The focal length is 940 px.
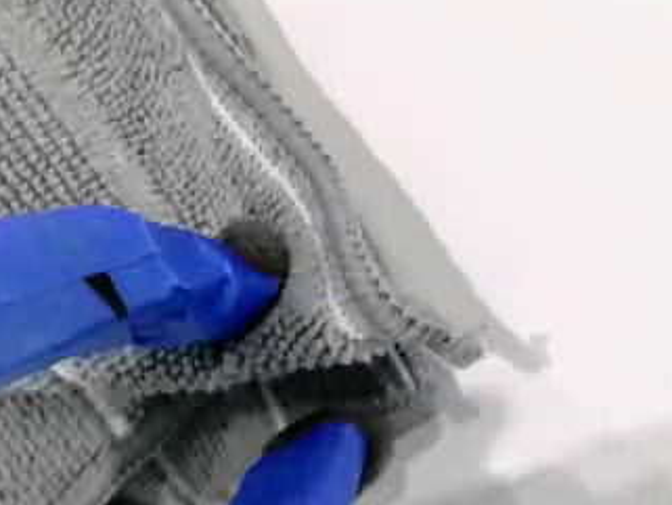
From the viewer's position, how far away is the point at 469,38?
0.15 metres

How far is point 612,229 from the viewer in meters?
0.15

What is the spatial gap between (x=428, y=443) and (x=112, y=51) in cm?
8.7

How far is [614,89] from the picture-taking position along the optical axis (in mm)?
140

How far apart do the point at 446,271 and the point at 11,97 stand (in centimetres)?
8.0

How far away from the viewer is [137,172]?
168 millimetres

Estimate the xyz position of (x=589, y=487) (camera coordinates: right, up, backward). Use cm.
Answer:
(4.3, -4.0, -15.6)

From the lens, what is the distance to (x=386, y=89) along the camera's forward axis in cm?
15.5

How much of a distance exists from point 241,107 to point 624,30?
63 mm

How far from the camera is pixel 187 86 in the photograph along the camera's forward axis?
0.17 metres

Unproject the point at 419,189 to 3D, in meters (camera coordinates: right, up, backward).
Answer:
(0.014, 0.010, -0.156)

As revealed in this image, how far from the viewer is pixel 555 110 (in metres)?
0.14

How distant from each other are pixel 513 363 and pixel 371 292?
28 mm

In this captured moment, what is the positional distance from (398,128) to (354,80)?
11mm

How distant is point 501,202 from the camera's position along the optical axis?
15.1 cm

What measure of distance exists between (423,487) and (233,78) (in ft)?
0.26

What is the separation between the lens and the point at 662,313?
0.15 meters

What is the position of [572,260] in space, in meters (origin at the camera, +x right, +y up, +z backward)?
(0.038, -0.001, -0.149)
